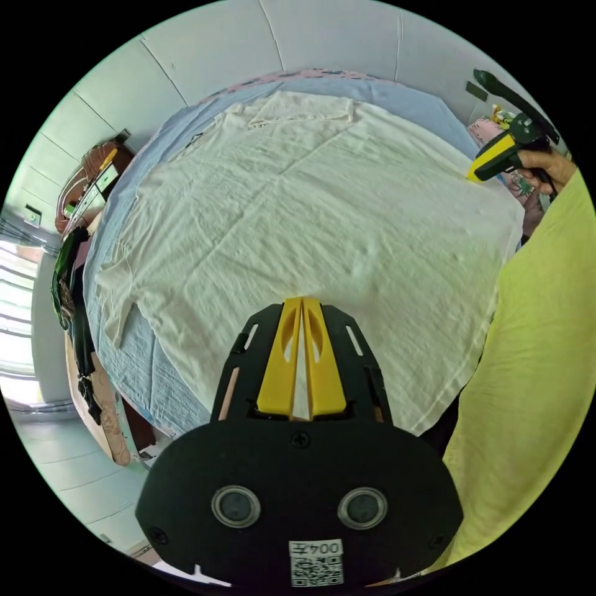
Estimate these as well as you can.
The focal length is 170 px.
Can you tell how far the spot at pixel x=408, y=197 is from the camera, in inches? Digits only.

8.2

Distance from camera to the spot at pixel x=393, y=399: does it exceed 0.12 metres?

yes

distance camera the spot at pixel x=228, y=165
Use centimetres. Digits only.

27.7

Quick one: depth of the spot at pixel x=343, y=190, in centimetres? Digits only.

22.6

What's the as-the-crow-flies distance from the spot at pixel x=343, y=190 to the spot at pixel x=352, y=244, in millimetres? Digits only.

93

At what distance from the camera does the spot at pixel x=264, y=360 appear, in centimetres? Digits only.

7.7

